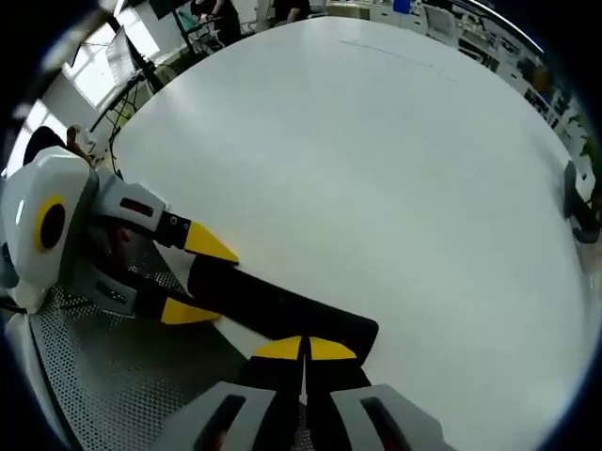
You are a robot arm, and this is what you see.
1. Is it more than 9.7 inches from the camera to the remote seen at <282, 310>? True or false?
false
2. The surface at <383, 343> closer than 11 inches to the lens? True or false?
true
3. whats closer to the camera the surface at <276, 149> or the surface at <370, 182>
the surface at <370, 182>
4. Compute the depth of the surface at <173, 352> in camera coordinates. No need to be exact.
about 5 inches
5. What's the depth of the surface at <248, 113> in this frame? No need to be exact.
about 9 inches
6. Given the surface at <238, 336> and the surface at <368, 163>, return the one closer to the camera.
the surface at <238, 336>
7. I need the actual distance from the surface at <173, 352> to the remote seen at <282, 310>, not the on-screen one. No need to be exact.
about 4 inches
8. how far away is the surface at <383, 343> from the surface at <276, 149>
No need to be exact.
about 8 inches
